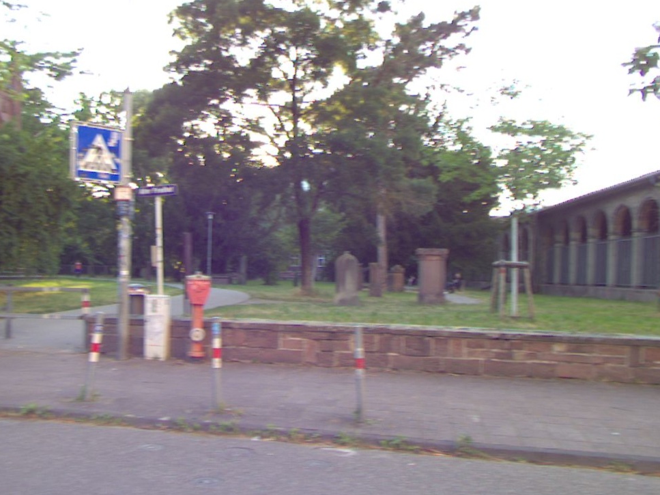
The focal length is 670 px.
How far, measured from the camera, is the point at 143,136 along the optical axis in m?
25.7

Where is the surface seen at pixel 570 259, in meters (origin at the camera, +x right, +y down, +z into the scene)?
(14.86, 0.74, 44.48)

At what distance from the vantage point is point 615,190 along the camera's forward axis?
37.2 m

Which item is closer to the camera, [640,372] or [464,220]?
[640,372]

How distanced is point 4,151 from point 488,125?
15440 mm

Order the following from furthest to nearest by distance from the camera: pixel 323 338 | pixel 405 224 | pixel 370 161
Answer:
pixel 405 224
pixel 370 161
pixel 323 338

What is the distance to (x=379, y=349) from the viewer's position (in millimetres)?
9660

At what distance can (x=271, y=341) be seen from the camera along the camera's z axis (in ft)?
32.3

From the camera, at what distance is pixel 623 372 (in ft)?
30.5

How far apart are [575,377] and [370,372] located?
2.63 metres

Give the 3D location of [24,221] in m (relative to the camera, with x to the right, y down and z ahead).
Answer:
(-10.77, -0.89, 22.64)

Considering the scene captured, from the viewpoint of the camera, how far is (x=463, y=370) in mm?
9308

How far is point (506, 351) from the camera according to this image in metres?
9.51

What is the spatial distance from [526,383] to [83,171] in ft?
21.5

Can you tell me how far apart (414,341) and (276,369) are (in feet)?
6.64

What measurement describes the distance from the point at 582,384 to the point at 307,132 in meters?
17.5

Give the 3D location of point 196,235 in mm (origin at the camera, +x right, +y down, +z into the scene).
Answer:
(-10430, -888, 51669)

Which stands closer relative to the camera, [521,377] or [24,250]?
[521,377]

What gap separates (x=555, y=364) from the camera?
943 centimetres

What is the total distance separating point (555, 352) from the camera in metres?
9.41

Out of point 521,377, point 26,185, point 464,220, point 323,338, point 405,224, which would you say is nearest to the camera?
point 521,377

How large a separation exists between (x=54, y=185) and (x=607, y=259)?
94.8 ft

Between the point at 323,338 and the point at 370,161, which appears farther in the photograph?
the point at 370,161
